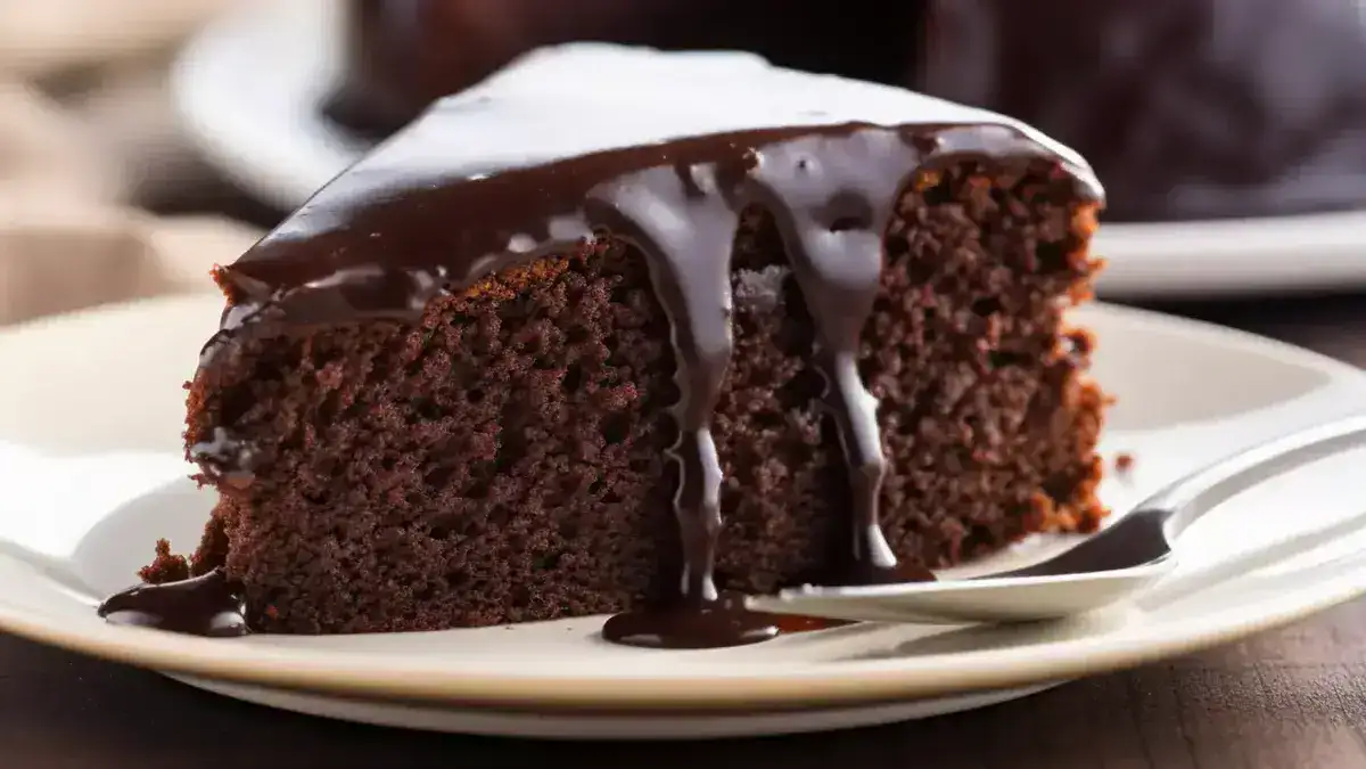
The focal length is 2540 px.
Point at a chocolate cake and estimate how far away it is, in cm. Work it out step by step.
Position in the image: (644, 360)
Endpoints: (187, 442), (1095, 271)
Size in pixels = sqrt((1095 - 187)^2 + (442 - 271)^2) = 924 px
Actual size: about 10.5 cm
Depth = focal length * actual size / size in pixels = 2540 * 10.5 / 924 = 28.9 cm
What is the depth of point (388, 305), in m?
0.268
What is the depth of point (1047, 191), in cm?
30.5
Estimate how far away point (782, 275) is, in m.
0.291
